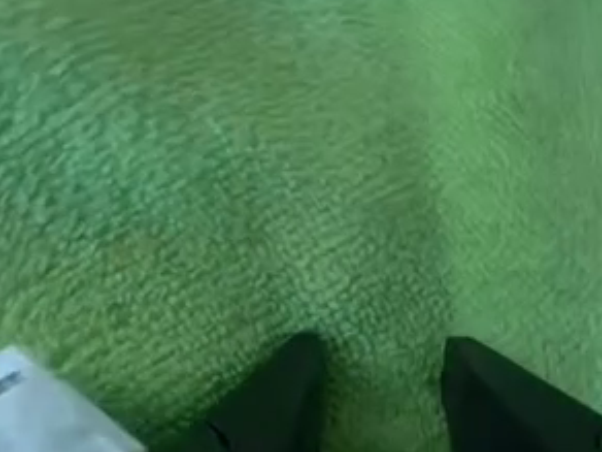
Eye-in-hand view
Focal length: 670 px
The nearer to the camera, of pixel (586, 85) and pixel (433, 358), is pixel (433, 358).
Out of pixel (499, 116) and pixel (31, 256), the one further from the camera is pixel (499, 116).
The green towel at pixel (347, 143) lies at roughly 12.4 centimetres from the camera.
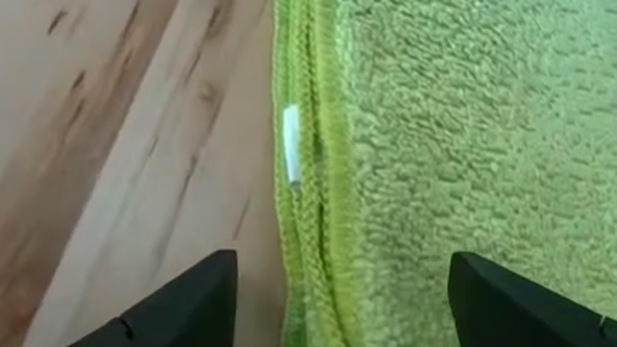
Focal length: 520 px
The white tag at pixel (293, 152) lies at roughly 12.2 centimetres from the camera.
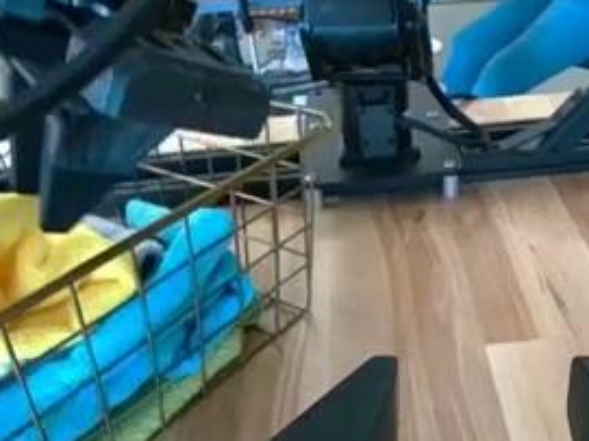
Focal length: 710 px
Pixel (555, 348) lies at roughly 36.9 centimetres from the camera.
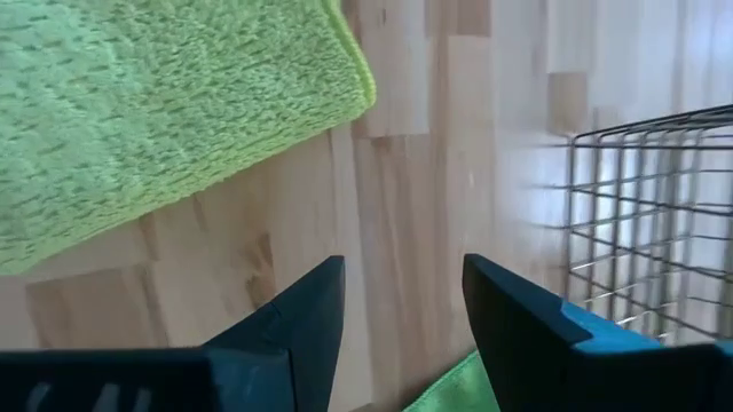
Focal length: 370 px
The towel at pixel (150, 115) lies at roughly 13.1 centimetres from the camera.
